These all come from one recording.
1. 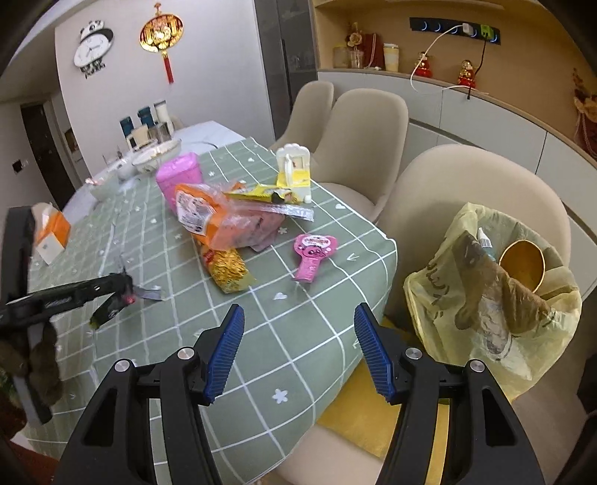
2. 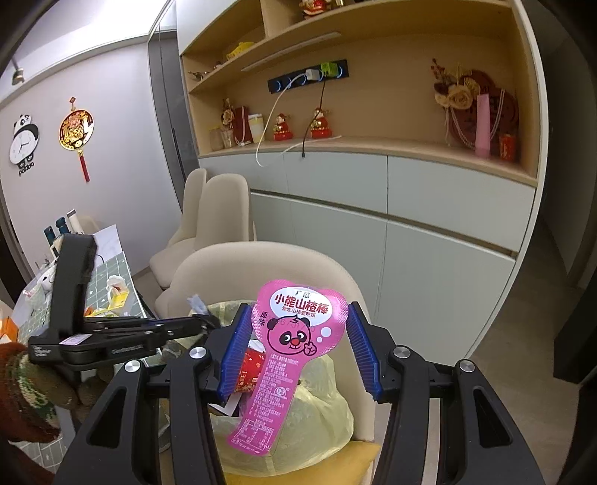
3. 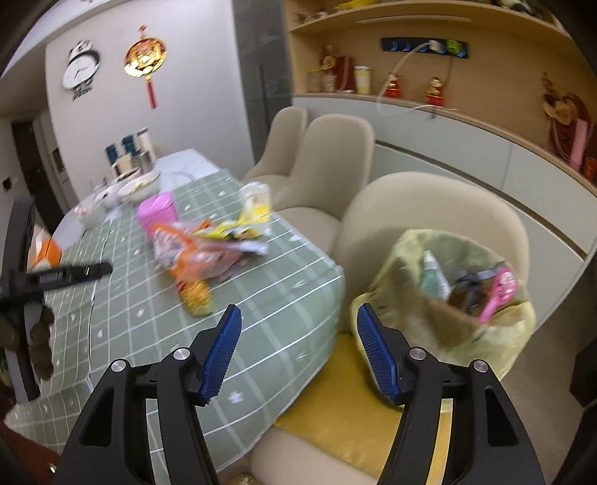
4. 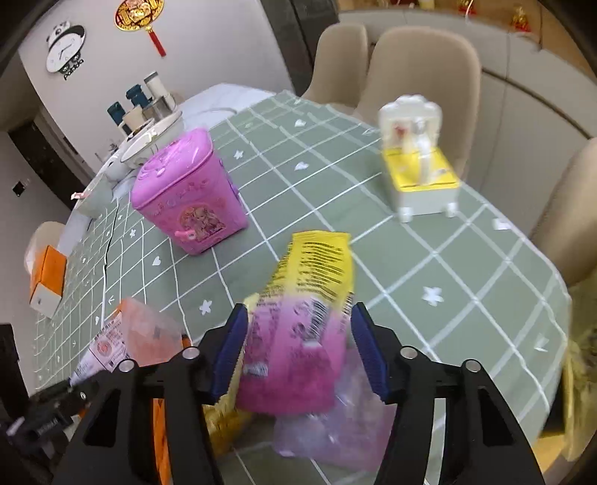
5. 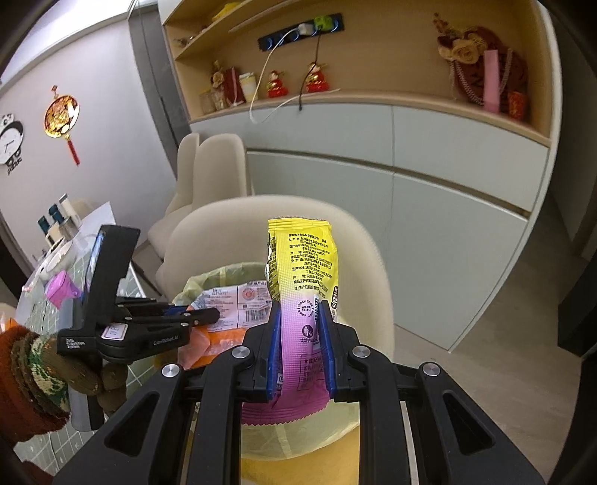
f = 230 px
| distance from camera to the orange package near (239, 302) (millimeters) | 262 |
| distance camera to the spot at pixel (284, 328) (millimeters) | 99 |
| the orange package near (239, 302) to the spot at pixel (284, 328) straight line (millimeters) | 176 |
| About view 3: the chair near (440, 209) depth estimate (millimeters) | 326 |
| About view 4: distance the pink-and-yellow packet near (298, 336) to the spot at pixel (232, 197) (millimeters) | 127 |
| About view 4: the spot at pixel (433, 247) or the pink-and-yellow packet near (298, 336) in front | pink-and-yellow packet near (298, 336) |
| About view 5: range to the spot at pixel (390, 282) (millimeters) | 871 |
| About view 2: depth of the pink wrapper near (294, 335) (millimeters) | 111 |
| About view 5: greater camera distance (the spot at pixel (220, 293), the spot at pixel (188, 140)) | spot at pixel (188, 140) |
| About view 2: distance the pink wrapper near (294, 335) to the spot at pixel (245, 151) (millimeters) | 1018 |
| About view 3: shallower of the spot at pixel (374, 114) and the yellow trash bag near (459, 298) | yellow trash bag near (459, 298) |
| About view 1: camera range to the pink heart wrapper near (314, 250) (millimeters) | 268 |
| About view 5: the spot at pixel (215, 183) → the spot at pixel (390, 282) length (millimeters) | 827 |
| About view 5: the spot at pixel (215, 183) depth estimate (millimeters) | 902 |
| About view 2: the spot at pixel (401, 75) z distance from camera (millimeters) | 603 |
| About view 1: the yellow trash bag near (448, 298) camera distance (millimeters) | 225 |
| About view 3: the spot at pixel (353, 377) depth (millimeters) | 395 |
